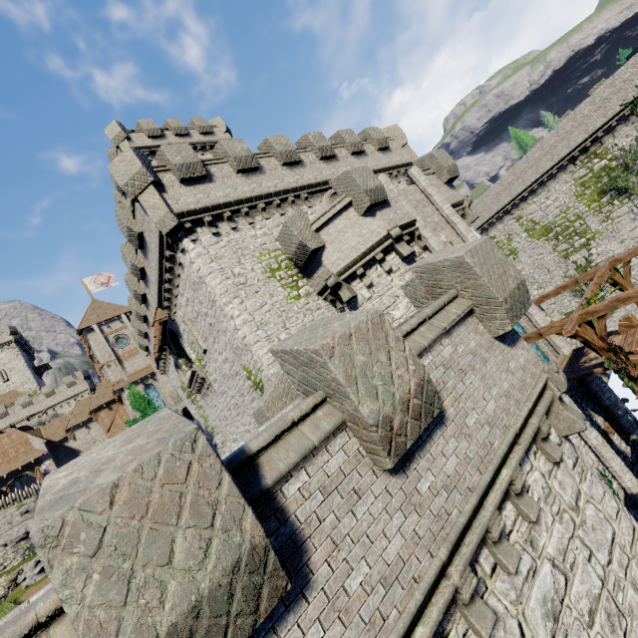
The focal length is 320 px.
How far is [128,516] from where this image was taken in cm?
260

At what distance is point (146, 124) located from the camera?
2870 cm

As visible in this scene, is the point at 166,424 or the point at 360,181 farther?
the point at 360,181

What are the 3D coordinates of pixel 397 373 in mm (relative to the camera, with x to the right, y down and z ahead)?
(1085, 753, 4422)

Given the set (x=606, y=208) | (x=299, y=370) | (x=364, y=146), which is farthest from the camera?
(x=606, y=208)

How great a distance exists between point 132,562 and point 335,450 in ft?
7.67

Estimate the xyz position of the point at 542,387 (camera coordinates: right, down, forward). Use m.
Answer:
(4.53, 1.38, 6.46)

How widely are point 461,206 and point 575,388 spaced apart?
34.8 ft

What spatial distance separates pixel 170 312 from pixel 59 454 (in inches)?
1436

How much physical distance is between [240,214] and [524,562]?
15.6 meters

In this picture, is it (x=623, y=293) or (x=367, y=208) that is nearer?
(x=623, y=293)

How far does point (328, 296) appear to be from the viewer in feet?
49.5

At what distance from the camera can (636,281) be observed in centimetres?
3038

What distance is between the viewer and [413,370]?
180 inches

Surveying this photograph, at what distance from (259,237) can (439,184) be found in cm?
1020

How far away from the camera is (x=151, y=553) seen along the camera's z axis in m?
2.56

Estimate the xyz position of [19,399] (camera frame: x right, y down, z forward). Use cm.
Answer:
(-4692, 1257, 4997)

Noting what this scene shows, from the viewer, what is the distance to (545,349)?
606 inches

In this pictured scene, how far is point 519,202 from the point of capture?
34312 millimetres

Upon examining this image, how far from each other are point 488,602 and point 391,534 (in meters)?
2.19

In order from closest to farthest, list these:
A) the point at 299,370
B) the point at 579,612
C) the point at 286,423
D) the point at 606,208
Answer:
1. the point at 286,423
2. the point at 299,370
3. the point at 579,612
4. the point at 606,208

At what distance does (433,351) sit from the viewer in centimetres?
566

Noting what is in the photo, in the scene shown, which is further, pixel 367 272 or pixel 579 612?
pixel 367 272
